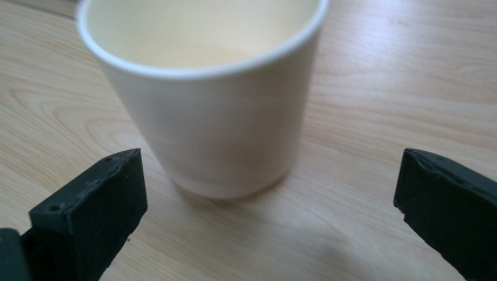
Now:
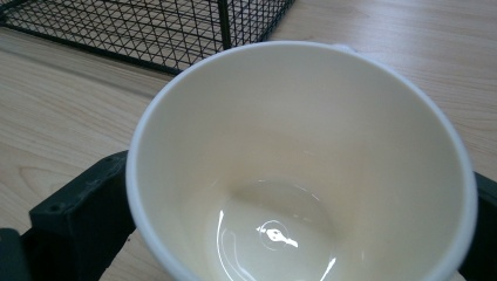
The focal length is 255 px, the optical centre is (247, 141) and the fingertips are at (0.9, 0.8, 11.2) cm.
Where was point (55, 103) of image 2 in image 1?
[42, 40]
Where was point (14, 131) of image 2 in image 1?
[4, 62]
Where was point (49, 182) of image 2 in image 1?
[39, 100]
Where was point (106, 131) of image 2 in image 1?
[89, 62]
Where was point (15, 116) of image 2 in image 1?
[5, 50]
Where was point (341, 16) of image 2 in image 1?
out of view
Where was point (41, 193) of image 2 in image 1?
[32, 109]
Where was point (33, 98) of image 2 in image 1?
[21, 35]
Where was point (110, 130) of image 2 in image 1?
[93, 61]
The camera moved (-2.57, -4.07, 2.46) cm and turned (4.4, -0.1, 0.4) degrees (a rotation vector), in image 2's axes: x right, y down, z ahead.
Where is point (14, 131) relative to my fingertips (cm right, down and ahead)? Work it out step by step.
Same point in image 1: (4, 62)
Lens distortion: small
Corrected for the turn = (4, 62) rotated by (-4.4, 0.1, -0.4) degrees = (9, 85)
Parallax in y = 85 - 131 = -46 px
Pixels from centre = 85 - 141 = -56 px
Depth = (focal length * move down - pixels from centre * move ahead) / parallax = (255 * (-4.07) - (-56) * 2.46) / (-46) = (-1037.85 - (-137.76)) / (-46) = -900.09 / (-46) = 19.6 cm
Right of the camera ≈ -18.1 cm
Down from the camera ≈ -0.7 cm
From the fingertips = (right, down, depth) - fingertips = (-18.1, -0.7, 19.6) - (0.9, 0.8, 11.2) = (-19.0, -1.5, 8.4) cm
Would closing now pinch that exact spot? no
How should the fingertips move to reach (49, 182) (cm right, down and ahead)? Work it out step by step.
Same point in image 1: (39, 100)
Lens distortion: small
Corrected for the turn = (39, 100) rotated by (-4.4, 0.1, -0.4) degrees = (41, 121)
Parallax in y = 121 - 182 = -61 px
Pixels from centre = 121 - 141 = -20 px
Depth = (focal length * move down - pixels from centre * move ahead) / parallax = (255 * (-4.07) - (-20) * 2.46) / (-61) = (-1037.85 - (-49.2)) / (-61) = -988.65 / (-61) = 16.2 cm
Right of the camera = (x - centre x) * depth / focal length = (49 - 247) * 16.2 / 255 = -12.6 cm
Down from the camera = (y - centre y) * depth / focal length = (182 - 141) * 16.2 / 255 = 2.6 cm
From the fingertips = (right, down, depth) - fingertips = (-12.6, 2.6, 16.2) - (0.9, 0.8, 11.2) = (-13.5, 1.8, 5.0) cm
Would closing now pinch that exact spot? no
